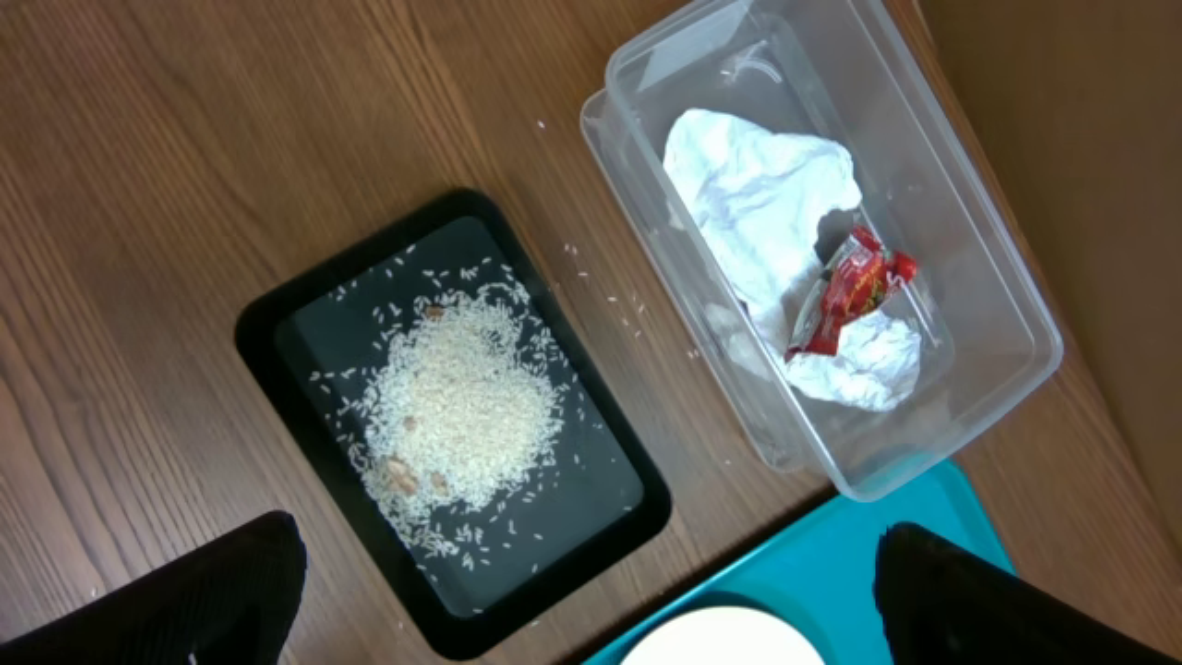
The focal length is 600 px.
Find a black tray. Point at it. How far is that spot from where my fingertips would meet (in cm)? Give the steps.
Where the fingertips would meet: pixel (587, 546), depth ≈ 9.5 cm
Black tray: pixel (314, 324), depth ≈ 41.0 cm
Ahead = object depth - fingertip depth = 41.0 - 9.5 = 31.5 cm
Right of the fingertips ≈ -19.0 cm
Down from the fingertips ≈ -4.1 cm
Distance = sqrt(ahead^2 + right^2 + down^2) = sqrt(31.5^2 + (-19.0)^2 + (-4.1)^2) = 37.0 cm
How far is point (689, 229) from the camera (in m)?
0.359
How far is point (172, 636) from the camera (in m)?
0.067
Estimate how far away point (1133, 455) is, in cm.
52.2
